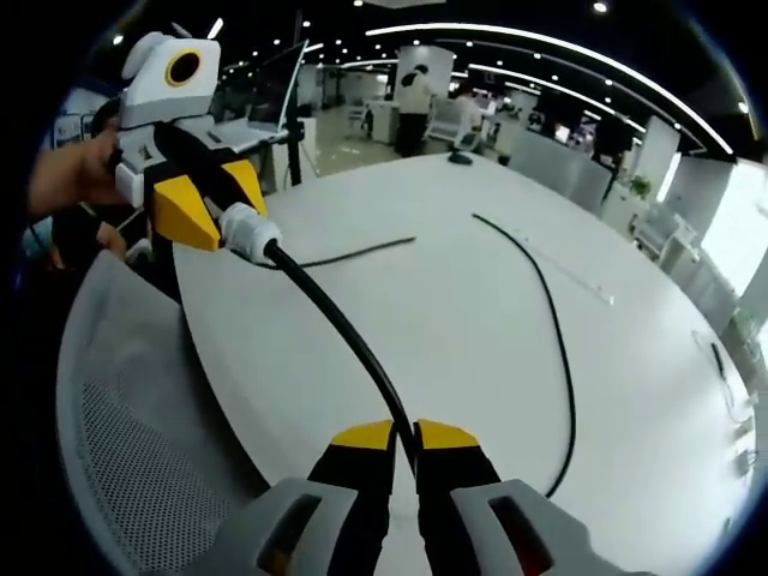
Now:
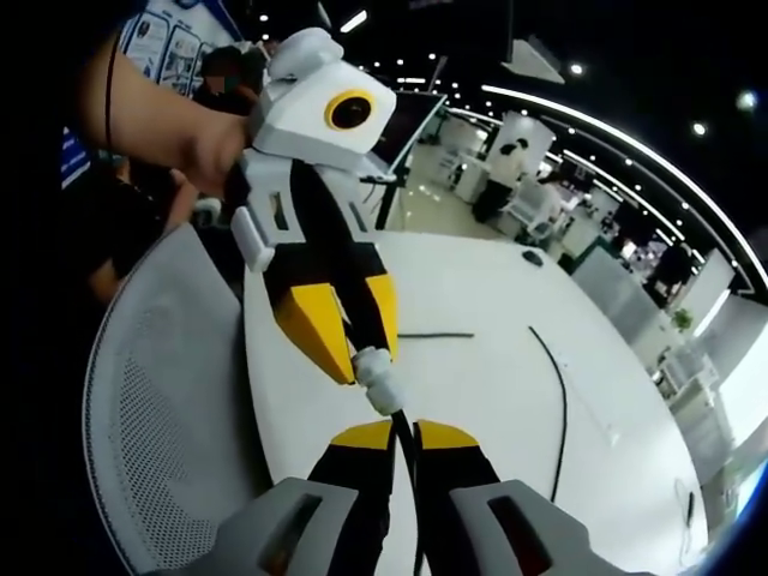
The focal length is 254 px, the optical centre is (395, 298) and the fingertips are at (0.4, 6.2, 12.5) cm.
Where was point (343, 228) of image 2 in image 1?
[198, 143]
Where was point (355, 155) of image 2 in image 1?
[202, 98]
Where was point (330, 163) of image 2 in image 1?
[184, 114]
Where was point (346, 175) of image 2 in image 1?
[200, 118]
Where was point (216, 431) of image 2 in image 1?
[183, 426]
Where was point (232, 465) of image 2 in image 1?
[207, 454]
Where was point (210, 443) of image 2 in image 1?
[179, 439]
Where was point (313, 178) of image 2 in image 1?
[171, 127]
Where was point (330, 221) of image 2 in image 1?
[185, 143]
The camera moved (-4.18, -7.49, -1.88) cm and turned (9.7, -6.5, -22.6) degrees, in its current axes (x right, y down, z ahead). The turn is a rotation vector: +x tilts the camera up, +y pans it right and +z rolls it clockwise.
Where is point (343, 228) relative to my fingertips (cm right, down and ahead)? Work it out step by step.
Same point in image 1: (198, 143)
Lens distortion: too large to triangulate
Depth ≈ 13.7 cm
Right of the camera ≈ -2.9 cm
Down from the camera ≈ -3.9 cm
From the fingertips = (right, down, depth) − fingertips = (-2.9, -3.9, 13.7) − (0.4, 6.2, 12.5) = (-3.3, -10.1, 1.2) cm
Is that point where the fingertips would close? no
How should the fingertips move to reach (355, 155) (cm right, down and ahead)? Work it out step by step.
Same point in image 1: (202, 98)
Lens distortion: too large to triangulate
Depth ≈ 14.3 cm
Right of the camera ≈ -2.5 cm
Down from the camera ≈ -9.1 cm
From the fingertips = (right, down, depth) − fingertips = (-2.5, -9.1, 14.3) − (0.4, 6.2, 12.5) = (-2.9, -15.3, 1.8) cm
Is that point where the fingertips would close? no
